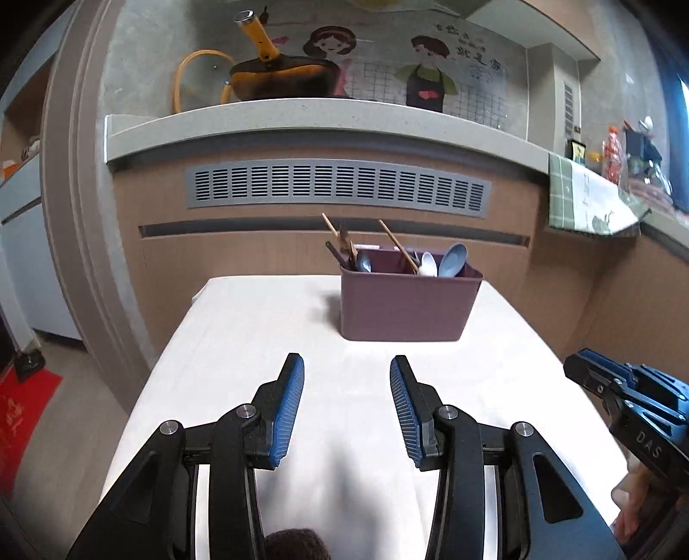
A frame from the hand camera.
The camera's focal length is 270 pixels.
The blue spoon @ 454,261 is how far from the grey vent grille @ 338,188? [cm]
23.4
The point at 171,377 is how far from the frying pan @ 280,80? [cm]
63.5
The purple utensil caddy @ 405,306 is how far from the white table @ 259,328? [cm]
20.8
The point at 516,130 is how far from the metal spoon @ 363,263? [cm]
115.5
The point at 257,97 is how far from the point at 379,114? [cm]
37.1
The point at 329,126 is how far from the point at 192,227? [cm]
32.4
